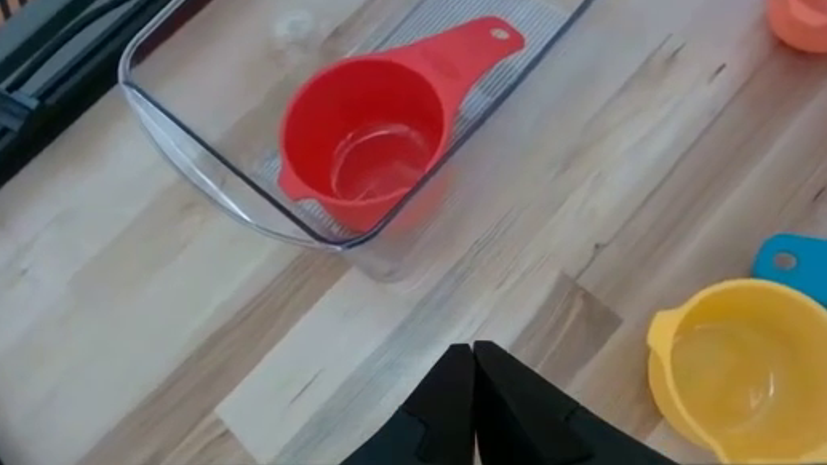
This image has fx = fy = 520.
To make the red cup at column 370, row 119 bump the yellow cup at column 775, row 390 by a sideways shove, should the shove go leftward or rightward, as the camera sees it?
rightward
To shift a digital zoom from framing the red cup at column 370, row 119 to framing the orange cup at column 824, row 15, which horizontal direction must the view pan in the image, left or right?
right
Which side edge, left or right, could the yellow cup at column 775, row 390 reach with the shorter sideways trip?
right
